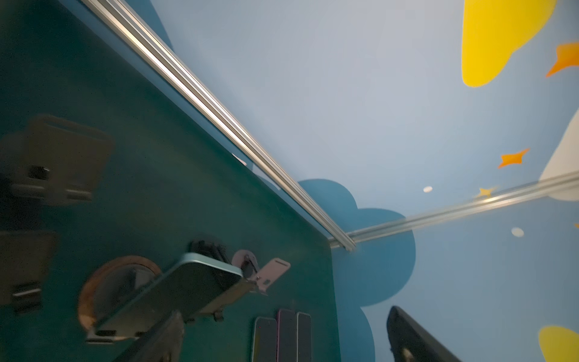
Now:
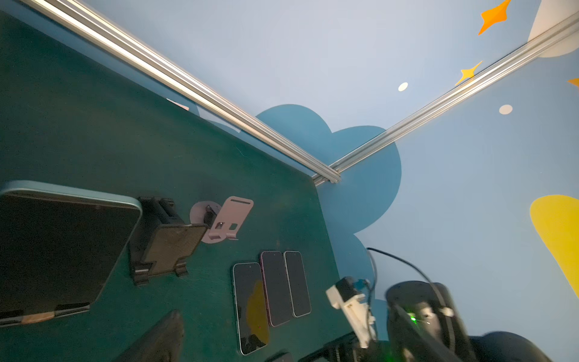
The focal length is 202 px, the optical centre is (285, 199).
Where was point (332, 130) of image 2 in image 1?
[358, 207]
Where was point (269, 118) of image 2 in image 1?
[308, 185]
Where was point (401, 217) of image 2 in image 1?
[410, 305]
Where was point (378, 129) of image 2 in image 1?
[398, 215]
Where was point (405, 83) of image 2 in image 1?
[429, 187]
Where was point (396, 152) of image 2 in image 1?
[412, 240]
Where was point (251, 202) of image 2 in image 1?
[288, 264]
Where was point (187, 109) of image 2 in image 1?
[245, 164]
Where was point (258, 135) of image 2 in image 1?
[297, 199]
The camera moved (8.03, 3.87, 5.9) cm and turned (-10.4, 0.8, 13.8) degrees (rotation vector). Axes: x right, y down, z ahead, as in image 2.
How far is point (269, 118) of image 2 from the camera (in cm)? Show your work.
Match in image 1: (308, 185)
Lens distortion: small
With the camera's turn undone = (308, 185) rotated by (10.4, -0.8, -13.8) degrees = (297, 143)
Shift in x = 297 - 269 = 28 px
Pixels from centre = 297 - 285 = 12 px
Depth = (focal length * move right - pixels from centre * move ahead) / shift = (202 * 8.03 - 12 * 5.9) / 28 = (1622.06 - 70.8) / 28 = 1551.26 / 28 = 55.4 cm
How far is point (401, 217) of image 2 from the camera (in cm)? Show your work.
Match in image 1: (410, 305)
Lens distortion: small, but non-square pixels can throw off triangulation
Depth: about 66.0 cm
